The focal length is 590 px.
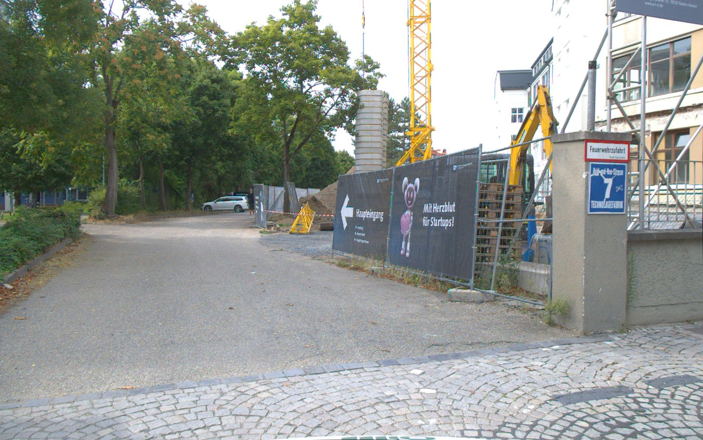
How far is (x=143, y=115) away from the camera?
2936 cm

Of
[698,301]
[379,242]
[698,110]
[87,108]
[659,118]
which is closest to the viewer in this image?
[698,301]

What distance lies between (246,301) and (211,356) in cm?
294

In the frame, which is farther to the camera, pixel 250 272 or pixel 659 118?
pixel 659 118

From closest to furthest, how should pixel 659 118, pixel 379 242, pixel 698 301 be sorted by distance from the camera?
1. pixel 698 301
2. pixel 379 242
3. pixel 659 118

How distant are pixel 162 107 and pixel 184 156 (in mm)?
8241

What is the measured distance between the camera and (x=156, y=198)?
42.7 meters

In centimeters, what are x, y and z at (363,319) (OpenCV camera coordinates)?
(7, 118, 709)

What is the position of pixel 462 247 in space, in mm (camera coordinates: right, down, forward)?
(1506, 418, 8421)

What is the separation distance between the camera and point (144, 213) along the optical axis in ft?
112

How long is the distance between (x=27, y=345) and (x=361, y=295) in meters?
4.48

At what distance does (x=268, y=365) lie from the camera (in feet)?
17.0

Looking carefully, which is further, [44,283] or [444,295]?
[44,283]

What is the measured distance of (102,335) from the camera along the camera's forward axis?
20.6ft

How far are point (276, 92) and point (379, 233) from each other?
2155cm

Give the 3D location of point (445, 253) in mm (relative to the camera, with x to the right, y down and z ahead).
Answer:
(1344, 544, 9006)

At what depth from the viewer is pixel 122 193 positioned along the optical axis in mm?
32939

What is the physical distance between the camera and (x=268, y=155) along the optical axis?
225 ft

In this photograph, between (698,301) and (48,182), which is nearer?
(698,301)

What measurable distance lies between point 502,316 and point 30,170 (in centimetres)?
4195

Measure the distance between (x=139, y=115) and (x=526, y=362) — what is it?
90.8ft

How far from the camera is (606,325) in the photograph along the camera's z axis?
19.8 feet

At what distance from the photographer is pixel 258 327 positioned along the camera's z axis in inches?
265
